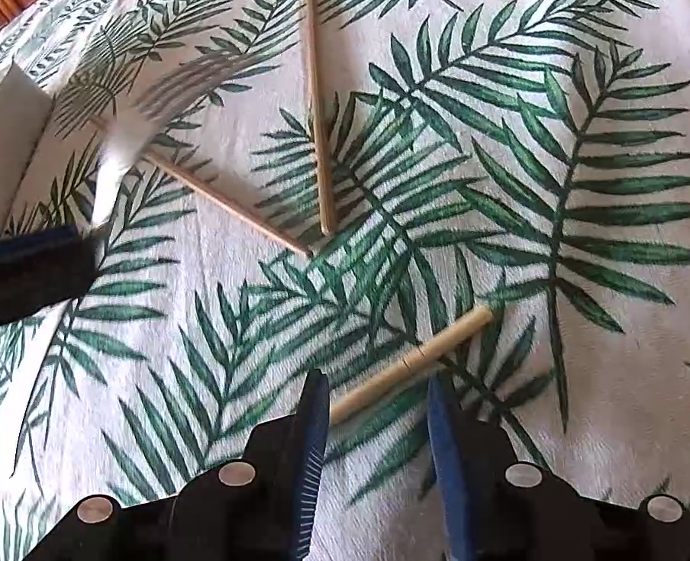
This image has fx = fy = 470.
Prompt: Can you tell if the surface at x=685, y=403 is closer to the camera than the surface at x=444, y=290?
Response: Yes.

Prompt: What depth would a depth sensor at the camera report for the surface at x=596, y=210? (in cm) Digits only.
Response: 13.3

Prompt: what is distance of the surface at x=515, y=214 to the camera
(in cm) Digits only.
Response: 14.2

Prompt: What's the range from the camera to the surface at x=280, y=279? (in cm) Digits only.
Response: 16.2

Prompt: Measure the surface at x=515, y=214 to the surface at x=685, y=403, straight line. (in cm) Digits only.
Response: 7.9

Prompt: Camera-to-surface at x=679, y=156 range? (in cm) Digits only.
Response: 12.9

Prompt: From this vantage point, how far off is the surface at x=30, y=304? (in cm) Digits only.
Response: 11.1

